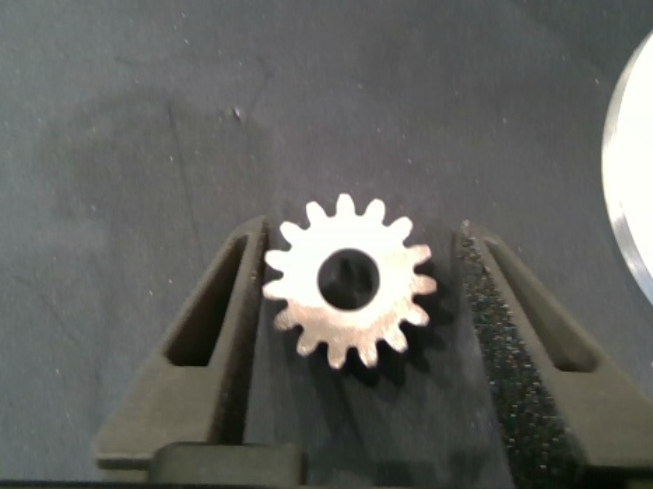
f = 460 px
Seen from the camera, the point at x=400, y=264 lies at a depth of 110 millimeters.
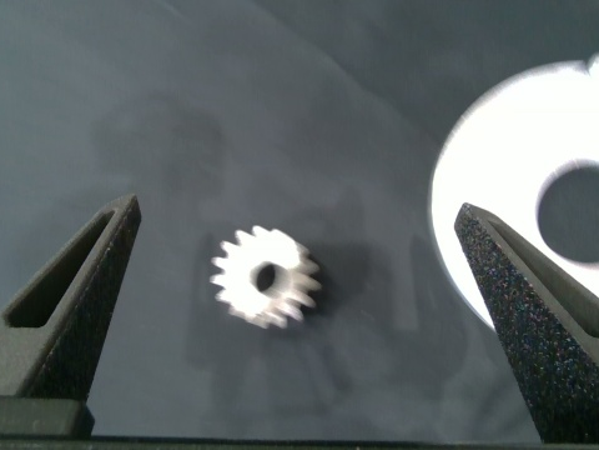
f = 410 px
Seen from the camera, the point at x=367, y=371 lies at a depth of 197 millimeters.
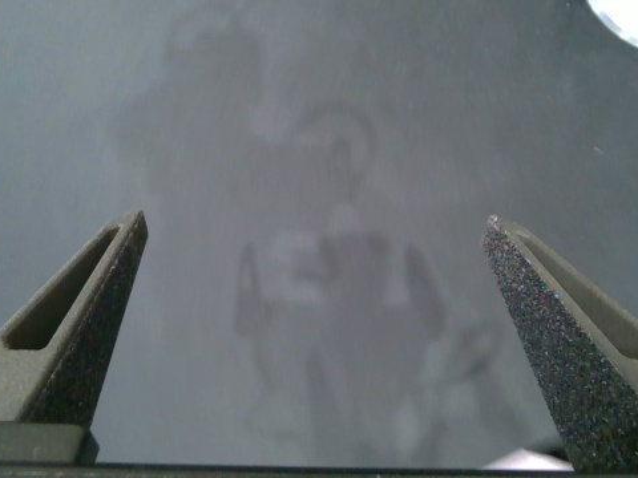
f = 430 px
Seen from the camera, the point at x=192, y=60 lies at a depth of 279 millimeters.
